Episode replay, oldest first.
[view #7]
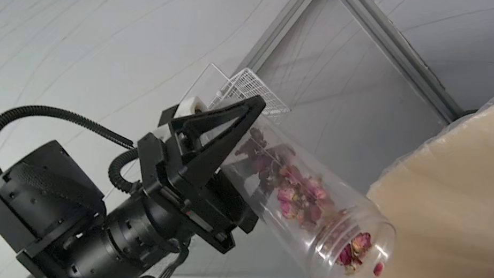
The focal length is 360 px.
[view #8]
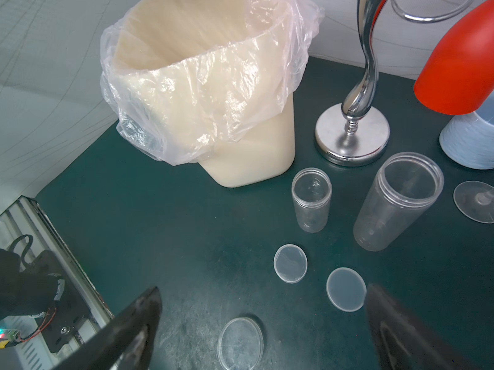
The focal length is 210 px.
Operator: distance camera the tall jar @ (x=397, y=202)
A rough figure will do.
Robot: 212 millimeters
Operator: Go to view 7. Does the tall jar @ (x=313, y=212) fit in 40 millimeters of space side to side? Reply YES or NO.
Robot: NO
